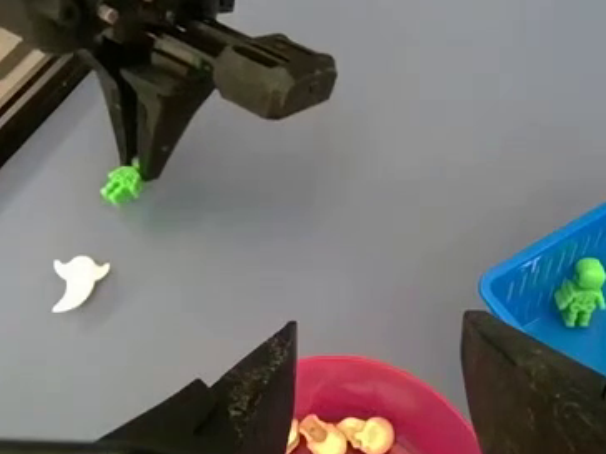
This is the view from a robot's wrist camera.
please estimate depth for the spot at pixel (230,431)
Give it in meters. 0.062 meters.
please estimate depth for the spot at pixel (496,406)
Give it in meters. 0.085 meters.
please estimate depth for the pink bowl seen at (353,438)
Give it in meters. 0.219 meters.
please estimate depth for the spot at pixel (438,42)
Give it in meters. 0.374 meters.
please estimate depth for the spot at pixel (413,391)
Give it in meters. 0.202 meters.
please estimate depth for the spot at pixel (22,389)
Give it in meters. 0.260 meters.
